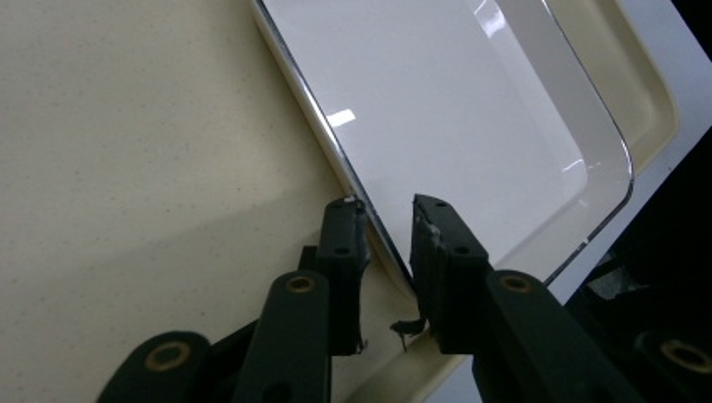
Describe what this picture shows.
A dark two-fingered gripper is positioned at the dark rim of a white rectangular tray, which sits on a larger cream-coloured speckled tray.
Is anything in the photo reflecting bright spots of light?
Yes, there are bright reflections on the shiny white surface.
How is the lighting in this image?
The lighting is rather dim, with soft shadows and a few bright glints.
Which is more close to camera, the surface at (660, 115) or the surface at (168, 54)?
It looks like the surface at (168, 54) is nearer.
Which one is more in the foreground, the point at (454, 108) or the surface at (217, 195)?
The surface at (217, 195).
